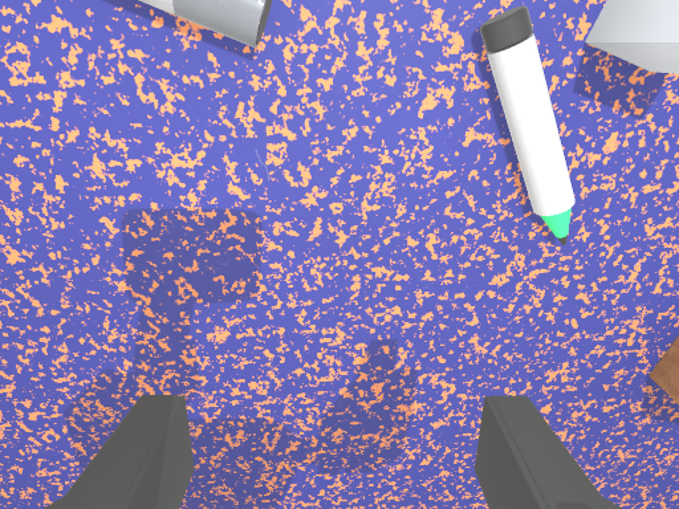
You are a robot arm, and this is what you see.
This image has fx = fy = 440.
Find the depth of the marker at (529, 115). Use centimeters. Answer in JSON. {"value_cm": 15.7}
Find which of pixel (105, 184) and pixel (430, 398) lies farther from the camera. Answer in JSON. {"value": "pixel (430, 398)"}
How far is pixel (519, 342) from where the picture was taken? Use centimeters. Answer in JSON. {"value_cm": 22.1}
For my depth test, please say which of pixel (171, 382) and pixel (296, 491) is the farther object. Answer in JSON. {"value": "pixel (296, 491)"}
